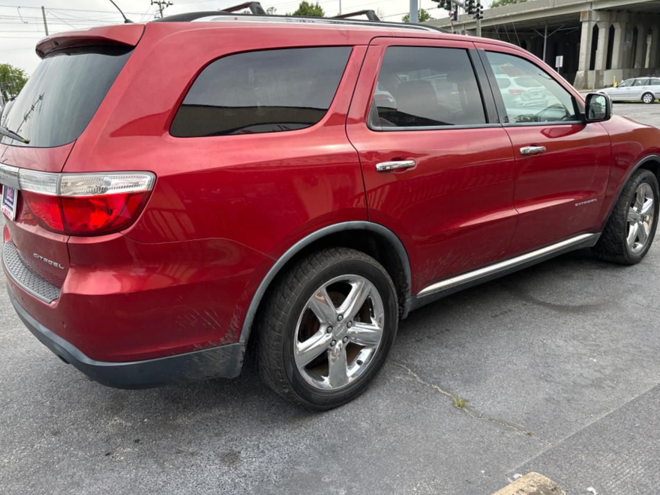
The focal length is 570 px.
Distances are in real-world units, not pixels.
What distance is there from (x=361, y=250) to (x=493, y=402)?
986 millimetres

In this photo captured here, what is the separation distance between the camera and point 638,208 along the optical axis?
183 inches

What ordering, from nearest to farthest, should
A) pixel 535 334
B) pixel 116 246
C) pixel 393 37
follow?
1. pixel 116 246
2. pixel 393 37
3. pixel 535 334

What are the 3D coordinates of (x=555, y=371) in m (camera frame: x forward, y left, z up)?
(3.12, -1.22, -0.67)

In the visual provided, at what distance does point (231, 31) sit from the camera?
2.38 m

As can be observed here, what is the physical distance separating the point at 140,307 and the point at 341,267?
0.92m

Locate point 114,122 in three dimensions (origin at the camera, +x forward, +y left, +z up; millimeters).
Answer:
(2108, 812, 470)

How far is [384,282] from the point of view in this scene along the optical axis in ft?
9.32

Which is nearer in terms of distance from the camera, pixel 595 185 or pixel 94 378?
pixel 94 378

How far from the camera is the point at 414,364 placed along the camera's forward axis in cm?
324

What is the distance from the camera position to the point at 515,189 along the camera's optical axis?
3.47m

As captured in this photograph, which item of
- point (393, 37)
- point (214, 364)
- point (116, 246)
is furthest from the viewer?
point (393, 37)

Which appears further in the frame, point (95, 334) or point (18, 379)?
point (18, 379)

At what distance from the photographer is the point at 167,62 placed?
86.7 inches

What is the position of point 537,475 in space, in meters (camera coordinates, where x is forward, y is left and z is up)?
(2.11, -0.76, -0.83)

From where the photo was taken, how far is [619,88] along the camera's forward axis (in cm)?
3148

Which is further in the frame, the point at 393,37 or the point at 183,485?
the point at 393,37

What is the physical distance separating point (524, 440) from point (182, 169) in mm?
1861

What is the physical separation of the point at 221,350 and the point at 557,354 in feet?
6.53

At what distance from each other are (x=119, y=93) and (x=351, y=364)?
5.43 ft

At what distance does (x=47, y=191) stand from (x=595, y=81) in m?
52.6

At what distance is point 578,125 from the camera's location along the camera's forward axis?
393 centimetres

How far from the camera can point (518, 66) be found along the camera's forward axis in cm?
376
